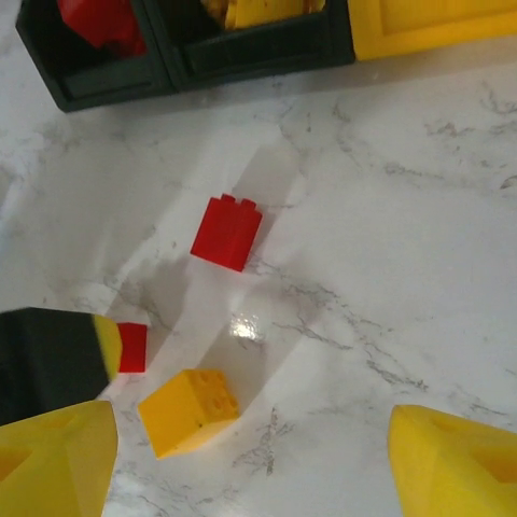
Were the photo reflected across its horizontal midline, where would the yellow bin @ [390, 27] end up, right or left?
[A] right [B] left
[A]
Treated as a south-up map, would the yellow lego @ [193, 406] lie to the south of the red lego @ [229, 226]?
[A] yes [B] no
[B]
